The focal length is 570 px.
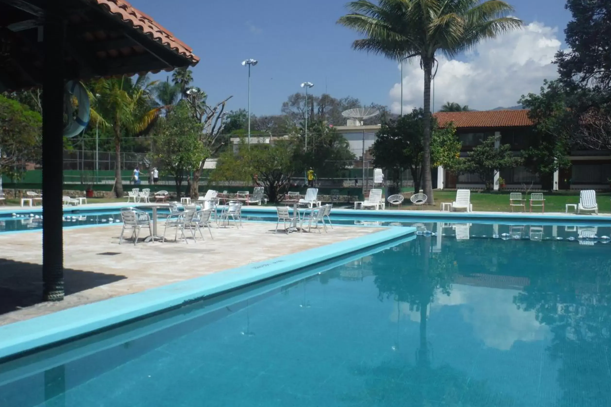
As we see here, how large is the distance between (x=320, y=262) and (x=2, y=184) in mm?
32949

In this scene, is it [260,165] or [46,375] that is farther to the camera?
[260,165]

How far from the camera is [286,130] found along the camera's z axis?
114 ft

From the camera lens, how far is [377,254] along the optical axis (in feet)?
42.8

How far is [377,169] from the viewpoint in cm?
2799

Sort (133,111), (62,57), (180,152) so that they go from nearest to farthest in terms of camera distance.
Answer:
(62,57)
(180,152)
(133,111)

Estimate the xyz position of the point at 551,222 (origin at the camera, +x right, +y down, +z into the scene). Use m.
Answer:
(9.06, 0.71, 20.97)

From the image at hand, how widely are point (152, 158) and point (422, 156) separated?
1408 cm

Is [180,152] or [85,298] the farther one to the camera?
[180,152]

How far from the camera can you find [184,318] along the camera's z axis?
22.9 ft

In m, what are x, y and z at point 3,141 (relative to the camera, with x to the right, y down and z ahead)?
(-13.33, -2.76, 25.06)

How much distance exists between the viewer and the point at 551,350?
604 centimetres

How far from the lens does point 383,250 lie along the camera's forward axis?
45.0 ft

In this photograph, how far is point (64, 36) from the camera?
6.53 m

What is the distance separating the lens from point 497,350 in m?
5.99

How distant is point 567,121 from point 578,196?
4390 mm

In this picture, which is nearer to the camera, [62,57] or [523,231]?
[62,57]

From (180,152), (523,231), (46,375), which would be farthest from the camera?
(180,152)

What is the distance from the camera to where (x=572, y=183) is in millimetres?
43043

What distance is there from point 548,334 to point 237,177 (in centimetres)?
2179

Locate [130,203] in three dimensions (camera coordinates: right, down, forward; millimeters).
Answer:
(-8058, 12, 26107)

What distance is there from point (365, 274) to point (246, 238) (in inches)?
166

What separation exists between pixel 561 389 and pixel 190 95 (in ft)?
98.0
